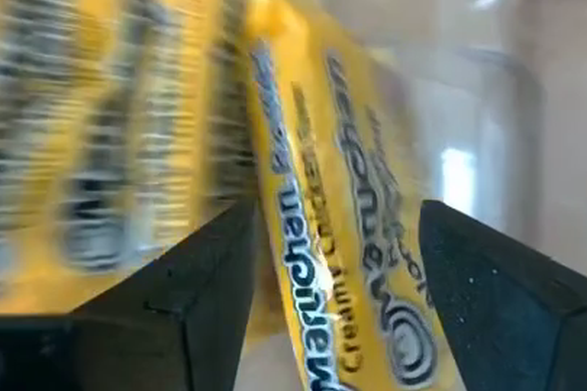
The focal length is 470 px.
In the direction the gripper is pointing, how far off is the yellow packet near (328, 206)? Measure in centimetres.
1.6 cm.
